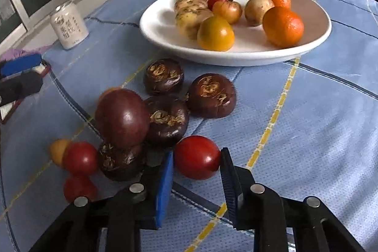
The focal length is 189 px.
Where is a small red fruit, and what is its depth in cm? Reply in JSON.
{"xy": [197, 157], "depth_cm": 10.9}
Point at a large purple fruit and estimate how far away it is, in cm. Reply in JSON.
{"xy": [122, 117], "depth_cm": 10.8}
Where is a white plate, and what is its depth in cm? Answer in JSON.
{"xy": [313, 41], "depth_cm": 14.5}
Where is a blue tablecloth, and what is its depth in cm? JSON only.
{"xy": [334, 117], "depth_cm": 13.5}
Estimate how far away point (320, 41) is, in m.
0.147
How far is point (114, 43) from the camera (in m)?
0.275
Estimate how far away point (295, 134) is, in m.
0.135
